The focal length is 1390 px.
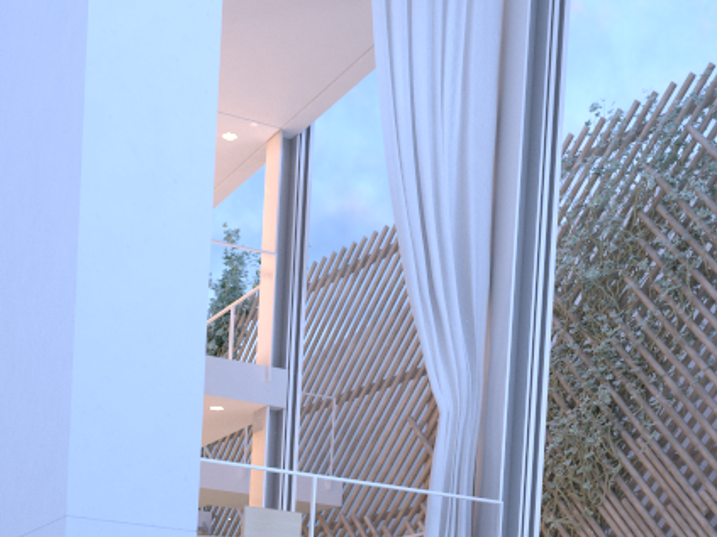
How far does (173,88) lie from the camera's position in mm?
2145

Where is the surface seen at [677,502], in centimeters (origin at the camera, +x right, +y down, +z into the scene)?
(141, 98, 628)

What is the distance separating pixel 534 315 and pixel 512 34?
88 cm

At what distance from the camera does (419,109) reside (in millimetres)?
4812

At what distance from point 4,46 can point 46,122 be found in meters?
0.38

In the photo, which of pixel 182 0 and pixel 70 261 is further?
pixel 182 0

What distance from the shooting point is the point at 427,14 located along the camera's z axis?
4.96m

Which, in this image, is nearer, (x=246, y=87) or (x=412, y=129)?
(x=412, y=129)

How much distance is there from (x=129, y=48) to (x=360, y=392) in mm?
6759

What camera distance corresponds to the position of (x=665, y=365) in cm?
666

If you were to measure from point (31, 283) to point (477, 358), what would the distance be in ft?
8.67

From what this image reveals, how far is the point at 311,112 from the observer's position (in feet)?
21.3

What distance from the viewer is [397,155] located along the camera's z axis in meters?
4.73

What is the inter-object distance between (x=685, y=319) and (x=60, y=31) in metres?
4.72

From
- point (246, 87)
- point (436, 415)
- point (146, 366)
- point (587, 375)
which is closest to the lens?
point (146, 366)

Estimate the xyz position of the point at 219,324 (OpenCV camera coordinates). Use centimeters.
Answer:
(-97, 38, 1031)

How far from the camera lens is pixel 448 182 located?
4.86 meters

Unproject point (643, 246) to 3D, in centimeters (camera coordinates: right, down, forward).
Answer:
(129, -7, 688)

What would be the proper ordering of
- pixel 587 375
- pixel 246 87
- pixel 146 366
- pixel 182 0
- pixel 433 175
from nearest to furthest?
pixel 146 366, pixel 182 0, pixel 433 175, pixel 246 87, pixel 587 375

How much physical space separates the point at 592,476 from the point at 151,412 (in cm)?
507

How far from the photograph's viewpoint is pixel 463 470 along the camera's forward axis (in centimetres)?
457

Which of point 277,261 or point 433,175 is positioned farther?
point 277,261

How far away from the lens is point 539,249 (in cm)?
478
